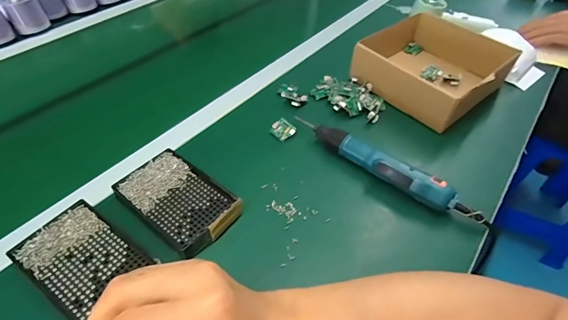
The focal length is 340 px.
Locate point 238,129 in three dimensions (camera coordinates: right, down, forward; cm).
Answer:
(-7.2, -4.8, 54.8)

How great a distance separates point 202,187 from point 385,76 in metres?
0.338

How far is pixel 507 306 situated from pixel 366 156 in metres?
0.229

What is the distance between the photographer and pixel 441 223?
434 mm

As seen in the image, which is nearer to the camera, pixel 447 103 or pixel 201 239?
pixel 201 239

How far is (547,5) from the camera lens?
3.025 ft

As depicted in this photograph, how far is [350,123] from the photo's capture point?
21.80 inches

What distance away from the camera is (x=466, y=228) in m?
0.426

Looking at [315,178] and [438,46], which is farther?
[438,46]

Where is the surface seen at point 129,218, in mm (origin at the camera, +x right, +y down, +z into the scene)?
(-182, 69, 406)

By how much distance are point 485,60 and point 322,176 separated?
410 mm

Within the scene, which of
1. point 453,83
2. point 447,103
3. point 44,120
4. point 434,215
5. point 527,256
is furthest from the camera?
point 527,256

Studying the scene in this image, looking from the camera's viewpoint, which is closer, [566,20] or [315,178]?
[315,178]

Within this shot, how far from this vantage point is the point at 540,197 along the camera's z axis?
1380 mm

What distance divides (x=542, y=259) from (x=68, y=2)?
5.565 ft

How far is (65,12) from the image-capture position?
0.779m

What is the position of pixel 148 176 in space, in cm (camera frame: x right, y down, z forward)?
(-17.1, 2.1, 43.4)

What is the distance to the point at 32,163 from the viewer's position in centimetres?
98.0

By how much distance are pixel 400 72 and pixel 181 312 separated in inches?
18.36

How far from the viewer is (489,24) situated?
0.741 m

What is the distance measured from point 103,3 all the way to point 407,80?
73.6 cm

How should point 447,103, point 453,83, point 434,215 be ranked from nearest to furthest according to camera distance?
point 434,215 < point 447,103 < point 453,83

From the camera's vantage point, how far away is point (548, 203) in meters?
1.381
